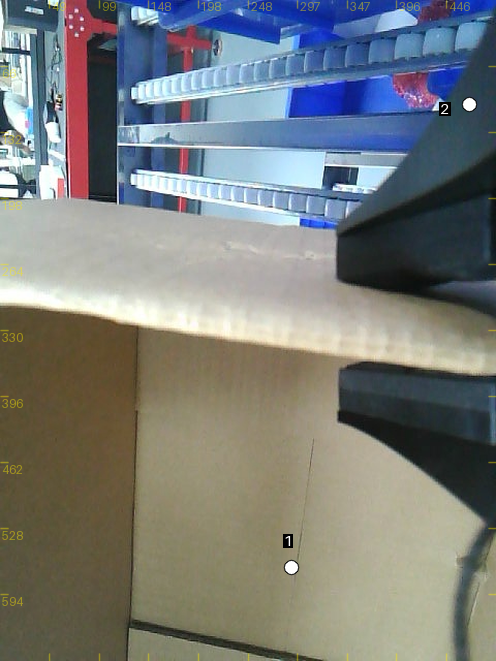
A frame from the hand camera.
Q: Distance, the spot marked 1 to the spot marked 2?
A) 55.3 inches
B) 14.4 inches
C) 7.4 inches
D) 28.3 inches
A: B) 14.4 inches
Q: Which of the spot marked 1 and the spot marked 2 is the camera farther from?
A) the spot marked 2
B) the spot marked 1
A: B) the spot marked 1
